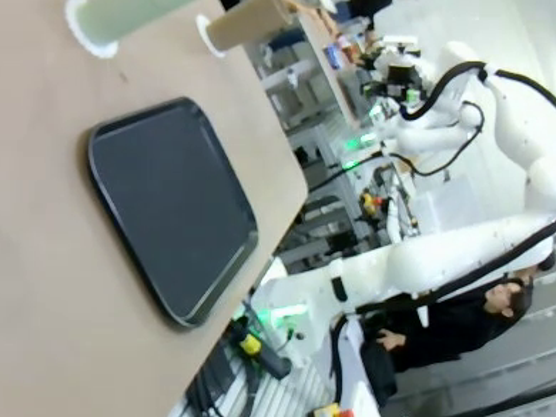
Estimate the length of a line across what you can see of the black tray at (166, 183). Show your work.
Actual size ≈ 26.2 cm
Edges: (132, 114), (220, 294)
Size in pixels = √((220 - 132)² + (294 - 114)²) = 200 px
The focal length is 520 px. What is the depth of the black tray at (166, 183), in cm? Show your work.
Depth = focal length · actual size / size in pixels = 520 · 26.2 / 200 = 68.1 cm
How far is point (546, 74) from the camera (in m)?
4.269
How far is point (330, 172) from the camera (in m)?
2.567
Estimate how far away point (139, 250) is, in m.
0.555
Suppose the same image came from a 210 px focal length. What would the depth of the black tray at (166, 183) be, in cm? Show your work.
Depth = focal length · actual size / size in pixels = 210 · 26.2 / 200 = 27.5 cm
